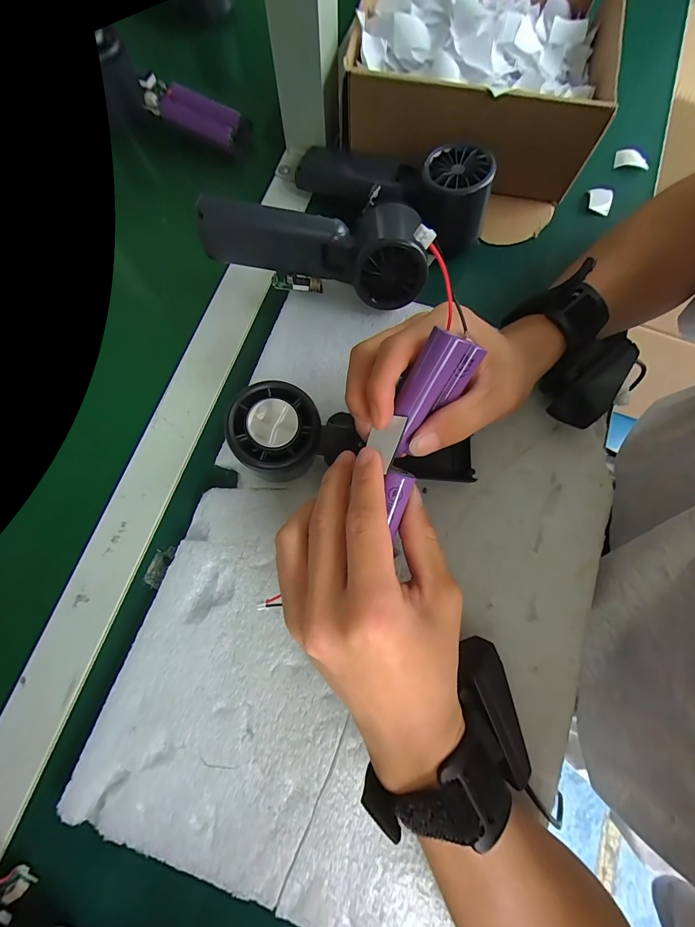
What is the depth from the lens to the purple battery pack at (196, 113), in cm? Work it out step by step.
Edge pixels: (160, 97), (237, 134)
Actual span across the line of sight ≈ 7.8 cm
Span in the image = sqrt((237 - 160)^2 + (134 - 97)^2) = 85 px
Focal length ≈ 340 px
Depth = focal length * actual span / span in the image = 340 * 7.8 / 85 = 31.2 cm
